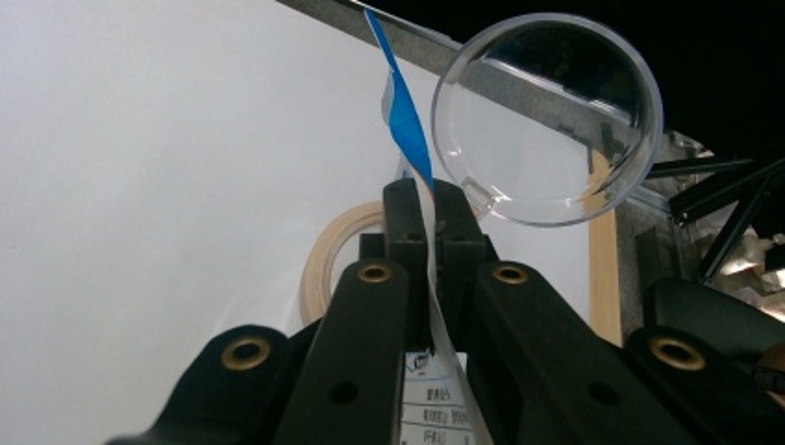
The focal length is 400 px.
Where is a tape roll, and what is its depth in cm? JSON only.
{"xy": [361, 217], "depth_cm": 16.8}
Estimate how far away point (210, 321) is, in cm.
21.8
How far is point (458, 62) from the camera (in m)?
0.141
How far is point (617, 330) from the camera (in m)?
0.306
